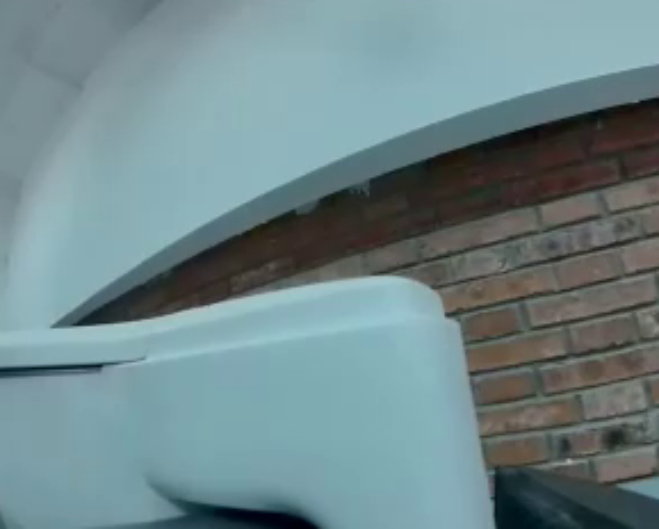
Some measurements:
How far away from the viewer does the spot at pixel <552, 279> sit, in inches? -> Approx. 19.5 in
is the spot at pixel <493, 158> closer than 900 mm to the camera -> Yes
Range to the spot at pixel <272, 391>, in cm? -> Approx. 7.1 cm
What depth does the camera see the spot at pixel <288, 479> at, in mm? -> Approx. 69 mm
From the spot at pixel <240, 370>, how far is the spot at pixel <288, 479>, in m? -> Approx. 0.025 m
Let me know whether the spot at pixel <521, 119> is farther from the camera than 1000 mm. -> No
